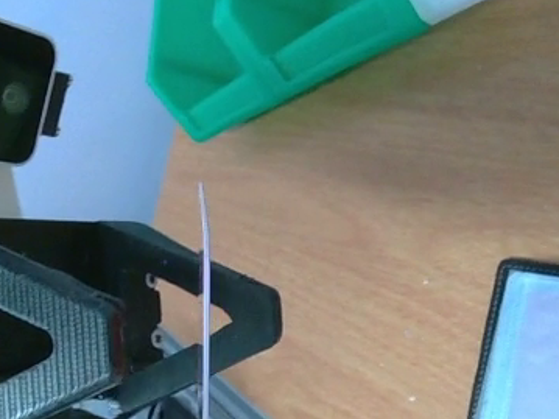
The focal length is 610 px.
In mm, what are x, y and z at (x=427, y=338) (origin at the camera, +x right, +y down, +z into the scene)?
(75, 67, 320)

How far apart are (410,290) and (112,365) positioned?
9.69 inches

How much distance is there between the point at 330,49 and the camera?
367 mm

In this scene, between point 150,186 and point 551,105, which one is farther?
point 150,186

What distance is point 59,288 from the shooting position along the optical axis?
0.386 feet

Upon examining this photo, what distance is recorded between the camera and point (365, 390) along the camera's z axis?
0.346 metres

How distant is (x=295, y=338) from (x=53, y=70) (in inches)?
10.32

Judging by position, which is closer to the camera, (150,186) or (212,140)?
(212,140)

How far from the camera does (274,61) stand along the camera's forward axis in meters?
0.400

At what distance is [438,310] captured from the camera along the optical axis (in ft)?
1.045

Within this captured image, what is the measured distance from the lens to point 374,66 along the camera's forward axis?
39.4 cm

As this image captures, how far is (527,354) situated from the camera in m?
0.259

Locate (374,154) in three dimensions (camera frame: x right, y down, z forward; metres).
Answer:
(0.055, -0.031, 0.379)

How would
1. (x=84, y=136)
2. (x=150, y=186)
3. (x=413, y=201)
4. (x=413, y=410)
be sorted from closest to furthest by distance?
(x=413, y=410) < (x=413, y=201) < (x=84, y=136) < (x=150, y=186)

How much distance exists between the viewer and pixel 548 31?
0.302 m

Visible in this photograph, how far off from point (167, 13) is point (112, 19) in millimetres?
167

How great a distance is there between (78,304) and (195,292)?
6.8 cm

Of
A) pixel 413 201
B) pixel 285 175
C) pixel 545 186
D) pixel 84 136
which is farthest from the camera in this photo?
pixel 84 136

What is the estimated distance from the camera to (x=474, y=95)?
0.328m

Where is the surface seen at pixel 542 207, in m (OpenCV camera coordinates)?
(0.114, 0.000, 0.285)

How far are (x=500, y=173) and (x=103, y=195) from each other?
474 mm

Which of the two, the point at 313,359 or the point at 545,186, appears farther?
the point at 313,359

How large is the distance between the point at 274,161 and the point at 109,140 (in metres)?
0.273
